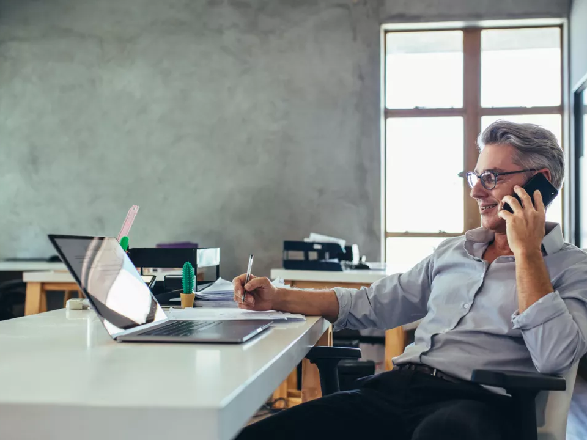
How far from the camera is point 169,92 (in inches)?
185

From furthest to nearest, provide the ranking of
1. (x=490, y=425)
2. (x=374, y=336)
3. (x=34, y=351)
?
(x=374, y=336), (x=490, y=425), (x=34, y=351)

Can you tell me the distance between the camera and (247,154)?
15.1 feet

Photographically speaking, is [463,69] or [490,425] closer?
[490,425]

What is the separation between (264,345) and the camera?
899 millimetres

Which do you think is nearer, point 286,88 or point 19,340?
point 19,340

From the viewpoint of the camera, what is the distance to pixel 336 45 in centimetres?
449

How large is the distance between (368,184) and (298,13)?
59.7 inches

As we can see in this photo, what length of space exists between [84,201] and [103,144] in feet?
1.66

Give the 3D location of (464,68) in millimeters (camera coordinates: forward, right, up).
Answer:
(4465, 1391, 1232)

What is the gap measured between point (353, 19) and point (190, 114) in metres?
1.54

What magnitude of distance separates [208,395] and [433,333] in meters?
0.91

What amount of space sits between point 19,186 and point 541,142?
180 inches

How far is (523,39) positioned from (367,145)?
61.3 inches

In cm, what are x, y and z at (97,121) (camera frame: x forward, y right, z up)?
(479, -164, 83)

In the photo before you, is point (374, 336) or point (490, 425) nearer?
point (490, 425)

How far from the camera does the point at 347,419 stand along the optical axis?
116cm

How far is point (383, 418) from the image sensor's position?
1.17 meters

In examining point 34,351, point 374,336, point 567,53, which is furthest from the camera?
point 567,53

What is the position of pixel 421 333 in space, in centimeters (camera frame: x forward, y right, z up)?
(143, 33, -30)

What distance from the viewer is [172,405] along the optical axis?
21.4 inches

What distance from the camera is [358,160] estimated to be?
4427 mm

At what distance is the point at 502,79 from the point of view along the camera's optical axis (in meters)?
4.43
